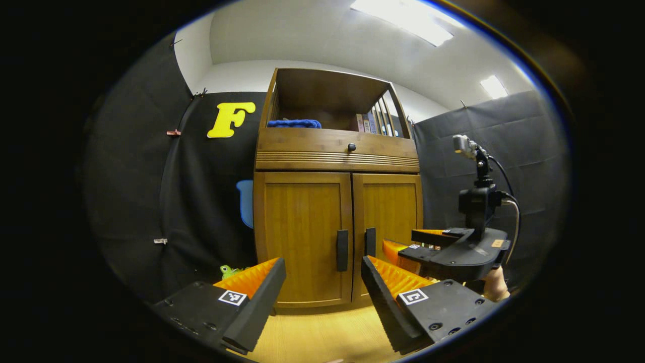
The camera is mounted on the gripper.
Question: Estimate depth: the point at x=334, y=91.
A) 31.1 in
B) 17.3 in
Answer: A

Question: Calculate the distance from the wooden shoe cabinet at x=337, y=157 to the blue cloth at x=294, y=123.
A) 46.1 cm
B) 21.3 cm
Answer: B

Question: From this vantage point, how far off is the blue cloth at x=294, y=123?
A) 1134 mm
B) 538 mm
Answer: B

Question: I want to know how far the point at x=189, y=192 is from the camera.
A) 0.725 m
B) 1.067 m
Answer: A

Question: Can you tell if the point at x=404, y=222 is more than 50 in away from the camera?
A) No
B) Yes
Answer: A

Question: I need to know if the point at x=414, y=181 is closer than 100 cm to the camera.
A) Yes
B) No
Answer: A

